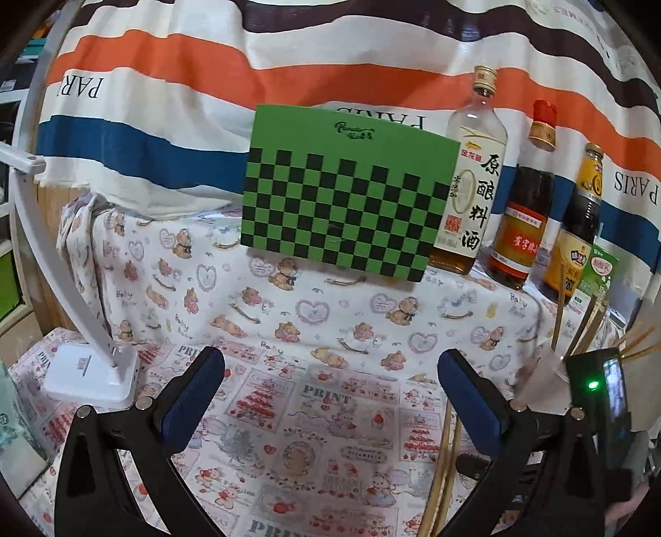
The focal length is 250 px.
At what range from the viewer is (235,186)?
0.951 feet

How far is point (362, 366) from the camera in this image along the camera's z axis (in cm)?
30.1

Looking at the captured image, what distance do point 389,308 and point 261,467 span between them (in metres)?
0.202

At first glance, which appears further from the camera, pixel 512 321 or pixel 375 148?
pixel 512 321

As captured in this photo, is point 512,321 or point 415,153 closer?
point 415,153

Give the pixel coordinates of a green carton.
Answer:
(595, 273)

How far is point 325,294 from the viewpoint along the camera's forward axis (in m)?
0.263

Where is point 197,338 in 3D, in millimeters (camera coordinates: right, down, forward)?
(-174, 83, 297)

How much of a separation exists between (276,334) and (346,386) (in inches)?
4.09

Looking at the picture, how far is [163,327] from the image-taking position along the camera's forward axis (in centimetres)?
31.9

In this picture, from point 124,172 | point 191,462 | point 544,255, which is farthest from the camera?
point 544,255

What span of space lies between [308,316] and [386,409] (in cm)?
13.9

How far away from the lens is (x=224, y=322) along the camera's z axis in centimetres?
29.4

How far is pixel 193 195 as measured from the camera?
0.932 feet

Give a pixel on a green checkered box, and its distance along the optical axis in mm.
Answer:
[347, 207], 203 mm

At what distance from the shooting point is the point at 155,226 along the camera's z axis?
0.259 meters

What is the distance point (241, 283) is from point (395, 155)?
202mm

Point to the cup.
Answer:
[545,384]

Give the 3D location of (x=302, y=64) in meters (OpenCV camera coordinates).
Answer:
(-0.030, -0.233, 0.207)

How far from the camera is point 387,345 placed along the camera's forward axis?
28.3cm
